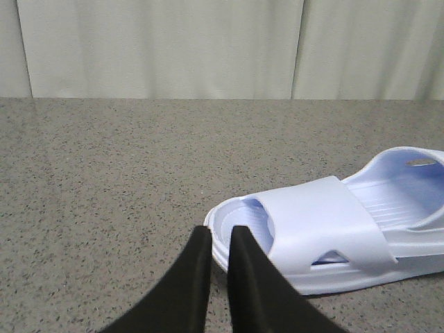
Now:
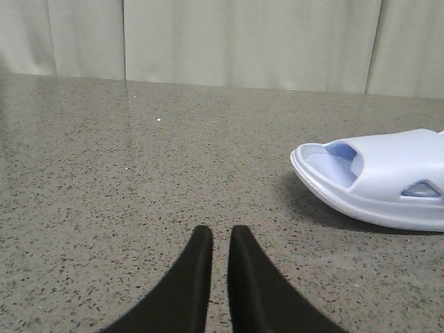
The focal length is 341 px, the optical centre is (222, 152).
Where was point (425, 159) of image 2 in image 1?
[334, 224]
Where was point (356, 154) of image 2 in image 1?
[268, 216]
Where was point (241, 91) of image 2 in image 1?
[165, 104]
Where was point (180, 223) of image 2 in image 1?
[81, 326]
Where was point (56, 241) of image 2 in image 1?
out of view
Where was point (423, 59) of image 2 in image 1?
[344, 62]
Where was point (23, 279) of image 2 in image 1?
out of view
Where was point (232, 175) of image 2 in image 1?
[147, 237]
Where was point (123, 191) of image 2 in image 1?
[16, 284]
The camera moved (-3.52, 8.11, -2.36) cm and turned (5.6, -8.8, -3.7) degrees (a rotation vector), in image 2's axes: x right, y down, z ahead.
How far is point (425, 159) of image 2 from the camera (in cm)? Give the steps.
Match in image 1: (334, 224)
Lens distortion: small
Without the rotation = (334, 224) rotated by (-5.6, 8.8, 3.7) degrees = (393, 275)
Parallax in y = 275 - 159 = 116 px
Pixels from centre = 275 - 152 = 123 px
Depth = (focal length * move down - pixels from centre * move ahead) / parallax = (341 * 8.11 - 123 * (-2.36)) / 116 = (2765.51 - (-290.28)) / 116 = 3055.79 / 116 = 26.3 cm
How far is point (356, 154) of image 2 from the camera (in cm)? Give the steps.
Match in image 1: (268, 216)
Lens distortion: small
Without the rotation = (268, 216) rotated by (-5.6, 8.8, 3.7) degrees = (319, 259)
Parallax in y = 259 - 154 = 105 px
Pixels from centre = 259 - 152 = 107 px
Depth = (focal length * move down - pixels from centre * move ahead) / parallax = (341 * 8.11 - 107 * (-2.36)) / 105 = (2765.51 - (-252.52)) / 105 = 3018.03 / 105 = 28.7 cm
